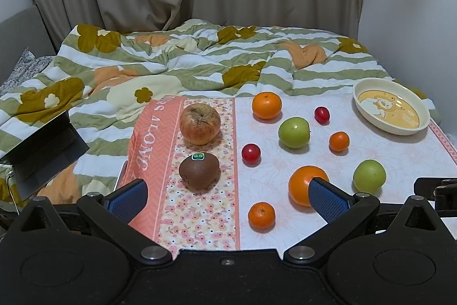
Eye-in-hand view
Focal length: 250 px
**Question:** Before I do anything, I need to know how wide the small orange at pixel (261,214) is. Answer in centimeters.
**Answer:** 3.5

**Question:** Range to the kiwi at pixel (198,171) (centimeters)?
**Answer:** 35.1

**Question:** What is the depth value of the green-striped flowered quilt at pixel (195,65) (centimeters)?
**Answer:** 102.6

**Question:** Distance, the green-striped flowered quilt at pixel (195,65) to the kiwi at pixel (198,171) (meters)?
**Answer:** 0.750

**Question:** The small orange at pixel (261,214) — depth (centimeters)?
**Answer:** 30.1

